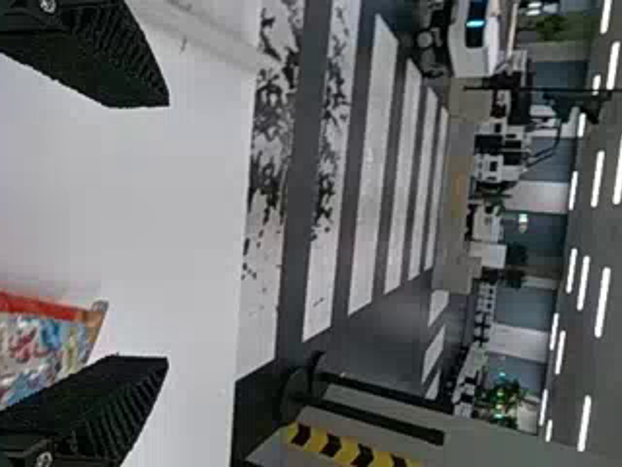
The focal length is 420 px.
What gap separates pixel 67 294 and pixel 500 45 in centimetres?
538.2

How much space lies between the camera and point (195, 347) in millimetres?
544

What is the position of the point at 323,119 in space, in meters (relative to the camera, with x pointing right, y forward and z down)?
(0.077, 2.449, -0.662)

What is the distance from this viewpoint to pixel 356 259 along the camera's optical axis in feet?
10.656

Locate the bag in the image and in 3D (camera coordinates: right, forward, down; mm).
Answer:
(32, 351), at (-199, 307, 84)

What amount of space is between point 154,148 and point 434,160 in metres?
5.346

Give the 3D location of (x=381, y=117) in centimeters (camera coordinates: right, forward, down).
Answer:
(57.8, 338.8, -93.7)

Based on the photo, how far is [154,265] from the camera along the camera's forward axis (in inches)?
18.45

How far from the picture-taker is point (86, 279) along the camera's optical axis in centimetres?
39.8

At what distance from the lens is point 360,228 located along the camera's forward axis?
10.582 feet

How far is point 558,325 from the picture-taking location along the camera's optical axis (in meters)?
11.344

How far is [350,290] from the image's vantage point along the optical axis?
321.1 centimetres

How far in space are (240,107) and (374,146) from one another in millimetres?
2820

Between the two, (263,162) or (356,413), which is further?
(356,413)

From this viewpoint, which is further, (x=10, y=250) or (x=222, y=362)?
(x=222, y=362)

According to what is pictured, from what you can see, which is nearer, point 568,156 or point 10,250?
point 10,250

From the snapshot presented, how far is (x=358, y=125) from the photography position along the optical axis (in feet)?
9.683

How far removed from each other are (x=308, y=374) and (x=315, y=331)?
0.895 ft
